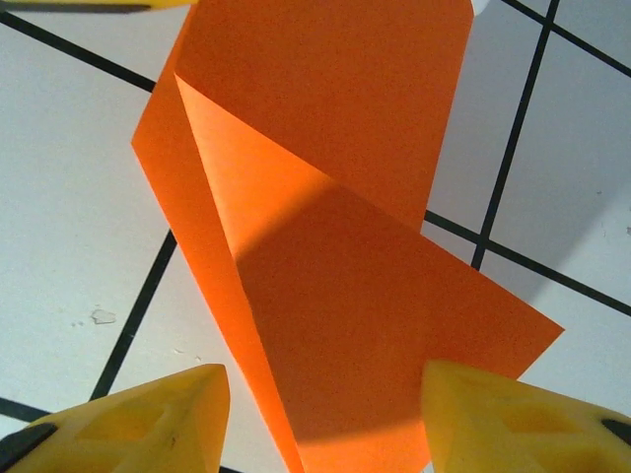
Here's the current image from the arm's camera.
Q: Going by depth from the camera, is the point at (x=44, y=261) the nearer one relative to the point at (x=429, y=391)? Answer yes or no.
A: no
Q: Is the point at (x=428, y=230) more distant from the camera than 27 cm? Answer yes or no.
A: no
Q: Distance of the point at (x=554, y=137) from the lens (centimetres)? No need to be exact.
A: approximately 16 cm
Q: Determine whether the point at (x=580, y=138) is located at a distance greater than 10 cm from the camera. Answer yes or no.
A: yes
Q: If you stretched a string from the point at (x=429, y=391) straight to the point at (x=100, y=392), how long would it be (centimetres)? No need to be exact.
A: approximately 9 cm
